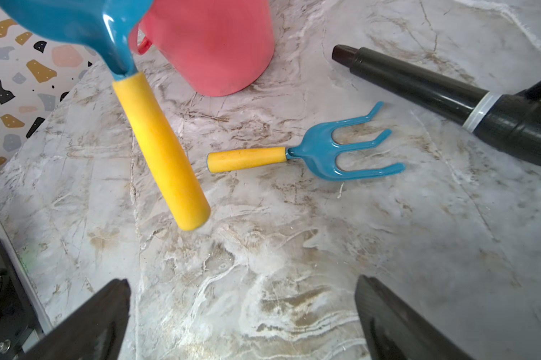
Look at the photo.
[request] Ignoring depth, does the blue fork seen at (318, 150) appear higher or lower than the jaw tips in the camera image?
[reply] higher
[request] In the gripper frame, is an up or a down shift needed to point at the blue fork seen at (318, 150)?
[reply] down
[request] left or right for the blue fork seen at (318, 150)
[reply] right
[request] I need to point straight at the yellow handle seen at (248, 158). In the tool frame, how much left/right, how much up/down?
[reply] right by 0.2 centimetres; down by 5.0 centimetres
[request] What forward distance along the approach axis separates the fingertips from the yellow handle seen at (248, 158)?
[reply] 20.0 centimetres
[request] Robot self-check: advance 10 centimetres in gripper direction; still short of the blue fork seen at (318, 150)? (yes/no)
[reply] yes
